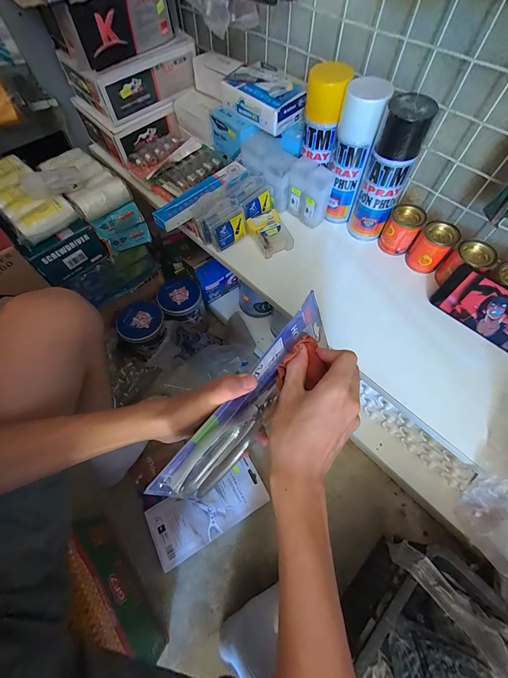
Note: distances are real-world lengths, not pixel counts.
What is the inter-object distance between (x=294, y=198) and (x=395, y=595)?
693mm

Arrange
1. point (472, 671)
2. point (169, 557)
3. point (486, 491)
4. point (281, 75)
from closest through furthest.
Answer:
point (486, 491) → point (472, 671) → point (281, 75) → point (169, 557)

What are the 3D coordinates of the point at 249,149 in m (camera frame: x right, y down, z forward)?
(-0.008, -0.359, 0.530)

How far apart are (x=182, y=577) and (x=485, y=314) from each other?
2.466 ft

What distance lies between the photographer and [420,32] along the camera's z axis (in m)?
0.378

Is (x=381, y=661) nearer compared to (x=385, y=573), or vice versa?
(x=381, y=661)

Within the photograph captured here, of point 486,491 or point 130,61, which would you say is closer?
point 486,491

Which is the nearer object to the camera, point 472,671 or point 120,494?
point 472,671

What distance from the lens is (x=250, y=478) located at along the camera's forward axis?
26.12 inches

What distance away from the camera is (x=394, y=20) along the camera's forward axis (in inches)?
15.48

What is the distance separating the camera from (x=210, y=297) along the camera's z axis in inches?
31.54

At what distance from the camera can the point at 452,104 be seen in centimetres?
39.0

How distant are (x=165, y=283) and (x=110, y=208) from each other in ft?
0.793

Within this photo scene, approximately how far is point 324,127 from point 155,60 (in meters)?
0.376

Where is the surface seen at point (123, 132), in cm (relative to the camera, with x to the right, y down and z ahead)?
(-26.5, -41.9, 56.8)

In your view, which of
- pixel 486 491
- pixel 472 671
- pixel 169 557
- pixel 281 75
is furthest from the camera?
pixel 169 557

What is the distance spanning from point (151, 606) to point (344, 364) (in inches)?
24.80

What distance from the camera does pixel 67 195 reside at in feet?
1.667

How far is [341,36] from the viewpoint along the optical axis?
17.12 inches

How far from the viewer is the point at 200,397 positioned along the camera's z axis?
270 mm

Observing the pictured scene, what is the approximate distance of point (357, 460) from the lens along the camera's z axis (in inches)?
27.54

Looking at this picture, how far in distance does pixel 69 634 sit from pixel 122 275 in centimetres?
59.3

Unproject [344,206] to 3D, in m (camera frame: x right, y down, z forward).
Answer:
(0.167, -0.246, 0.518)
